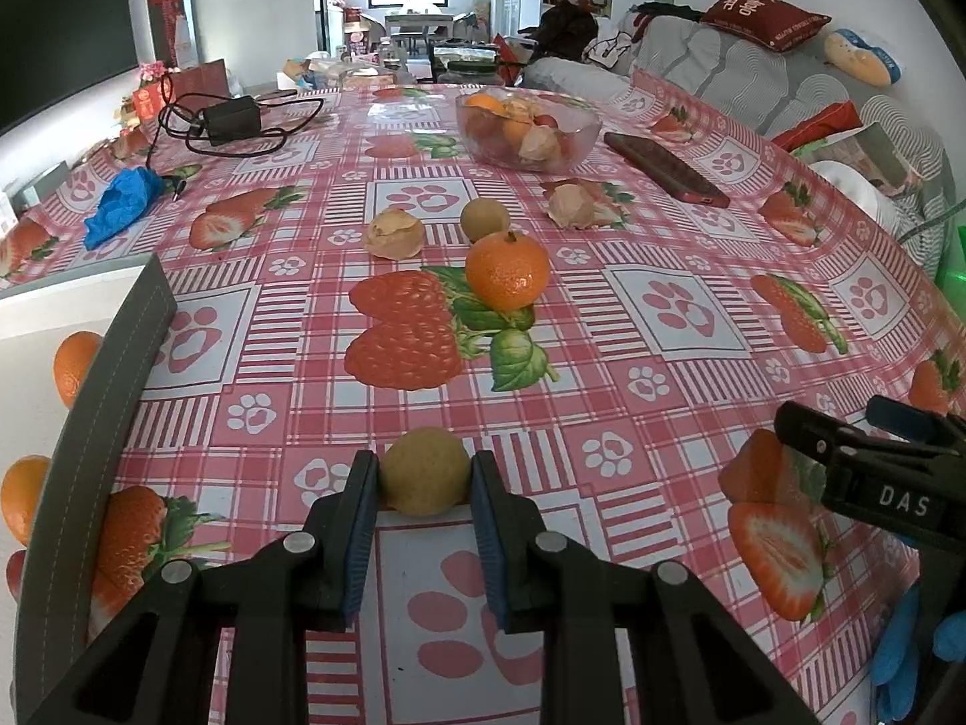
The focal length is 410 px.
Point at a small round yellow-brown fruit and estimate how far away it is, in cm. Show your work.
Position in the image: (426, 466)
Opposite edges: (424, 427), (424, 515)
Size in pixels = 515 − 427 = 88 px
Physical size ≈ 2.5 cm
Distance = focal length × physical size / size in pixels = 410 × 2.5 / 88 = 11.6 cm
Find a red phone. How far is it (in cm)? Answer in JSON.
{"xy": [667, 170], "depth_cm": 31.4}
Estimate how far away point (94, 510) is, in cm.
10.4
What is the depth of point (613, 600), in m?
0.061
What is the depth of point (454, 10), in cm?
416.7
